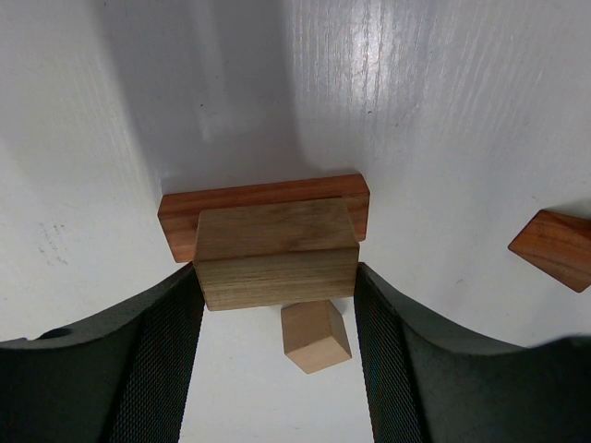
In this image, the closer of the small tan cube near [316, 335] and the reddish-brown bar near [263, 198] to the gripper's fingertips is the reddish-brown bar.
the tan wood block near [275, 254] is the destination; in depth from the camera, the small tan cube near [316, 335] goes closer
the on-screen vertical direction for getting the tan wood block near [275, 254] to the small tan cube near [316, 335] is down
